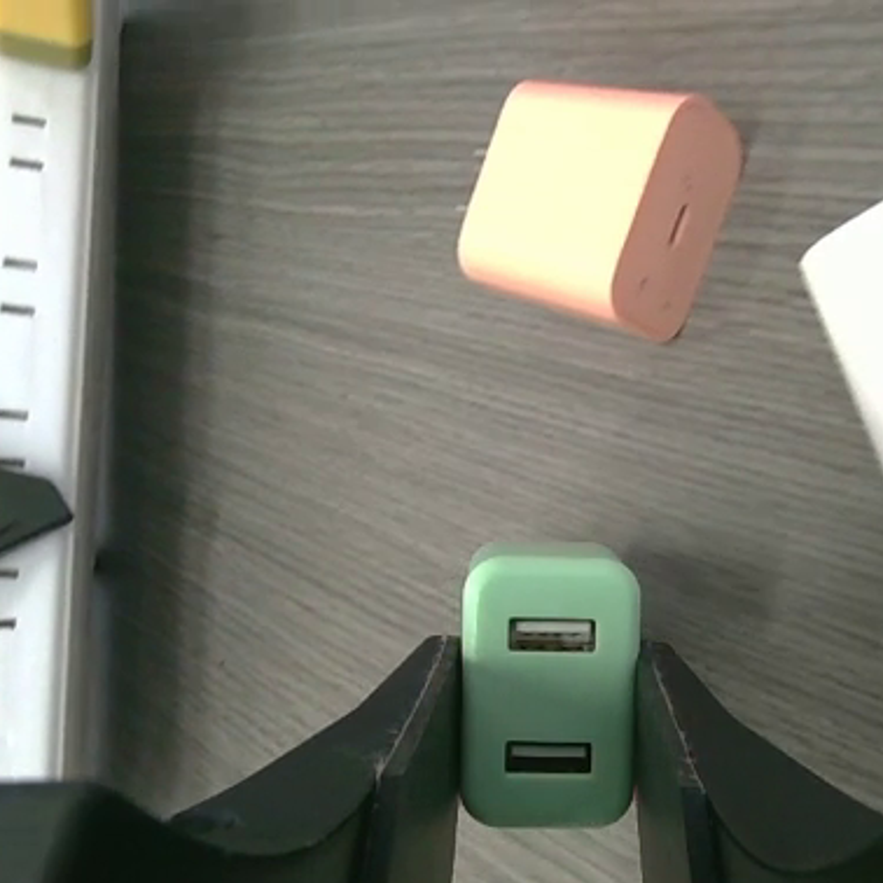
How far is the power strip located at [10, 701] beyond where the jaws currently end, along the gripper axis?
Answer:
Around 3.7 cm.
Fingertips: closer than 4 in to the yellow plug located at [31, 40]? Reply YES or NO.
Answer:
NO.
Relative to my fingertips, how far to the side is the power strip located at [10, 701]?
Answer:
Left: 13.8 cm.
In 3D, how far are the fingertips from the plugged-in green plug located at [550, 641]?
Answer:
Around 2.0 cm.
